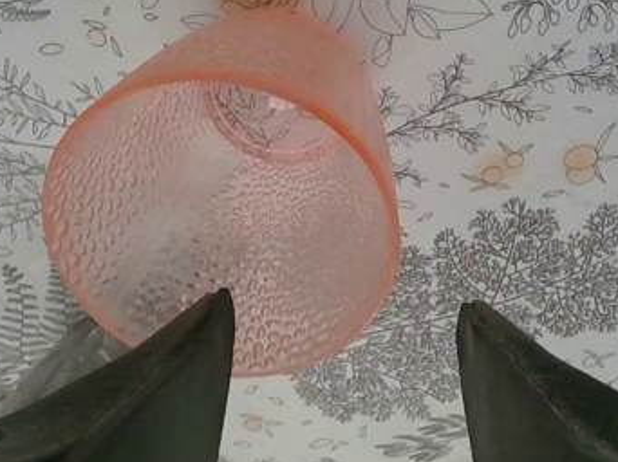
[request] Horizontally, is the pink tumbler near (223, 215) to the left or right of the gripper in the frame?
[reply] left
[request] Hey, if I nudge the gripper 1.5 inches forward, are the fingertips going to end up past the pink tumbler near (223, 215)? Yes or no?
[reply] no
